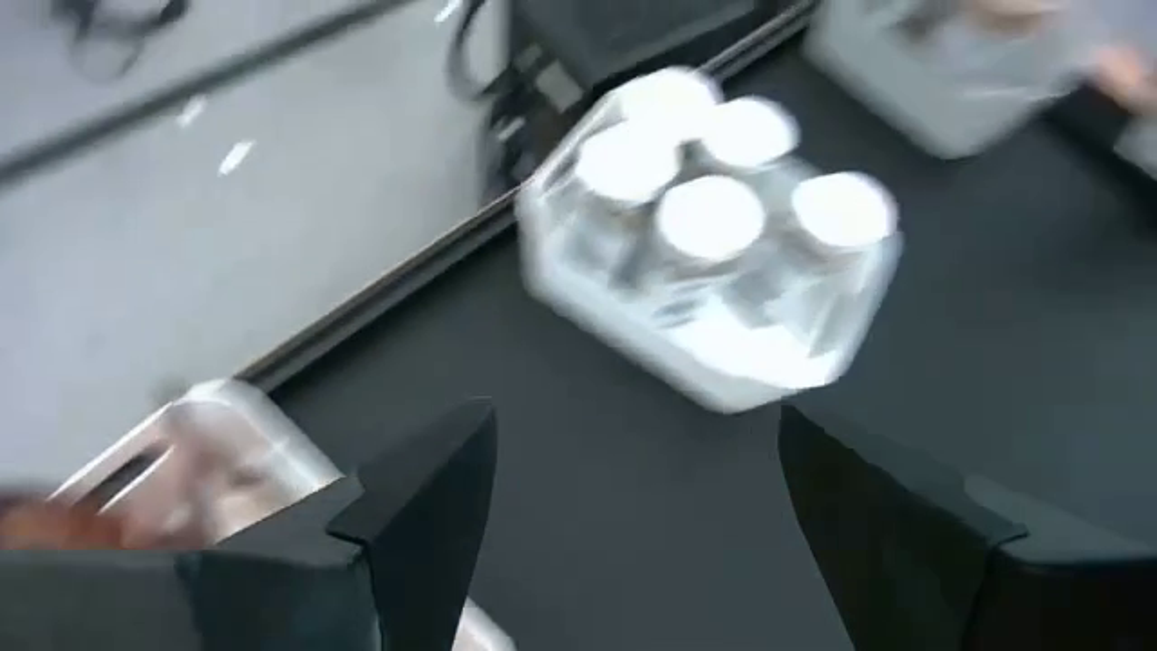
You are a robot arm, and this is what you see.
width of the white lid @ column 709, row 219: 4.7 centimeters
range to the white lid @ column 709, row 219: 29.6 centimeters
